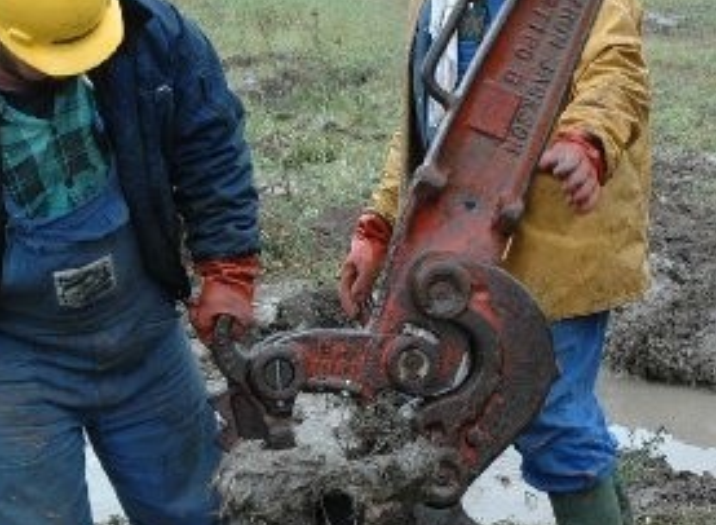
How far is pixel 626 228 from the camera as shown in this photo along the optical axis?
4.16 m

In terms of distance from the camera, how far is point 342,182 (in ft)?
35.5

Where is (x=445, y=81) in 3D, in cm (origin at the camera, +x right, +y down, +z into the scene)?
(21, -44, 422)

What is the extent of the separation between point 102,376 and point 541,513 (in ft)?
7.88

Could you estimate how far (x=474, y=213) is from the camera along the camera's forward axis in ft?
12.7

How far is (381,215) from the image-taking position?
14.7ft

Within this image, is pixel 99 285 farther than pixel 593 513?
No

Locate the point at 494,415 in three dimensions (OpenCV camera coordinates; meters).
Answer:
(0.30, 0.33, 3.77)

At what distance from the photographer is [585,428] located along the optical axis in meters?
4.30

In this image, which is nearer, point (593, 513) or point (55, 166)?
point (55, 166)

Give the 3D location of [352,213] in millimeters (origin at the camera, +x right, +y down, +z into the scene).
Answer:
(-31, -280, 9940)

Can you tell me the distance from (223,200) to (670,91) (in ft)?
31.3

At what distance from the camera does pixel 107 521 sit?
238 inches

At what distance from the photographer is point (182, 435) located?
3.97m

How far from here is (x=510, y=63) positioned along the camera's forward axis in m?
3.82

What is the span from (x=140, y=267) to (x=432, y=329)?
0.66 meters

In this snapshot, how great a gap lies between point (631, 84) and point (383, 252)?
30.7 inches

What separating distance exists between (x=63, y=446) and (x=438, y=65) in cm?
128

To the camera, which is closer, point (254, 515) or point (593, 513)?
point (254, 515)

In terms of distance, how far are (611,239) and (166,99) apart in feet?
3.67

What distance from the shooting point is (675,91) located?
42.8 feet
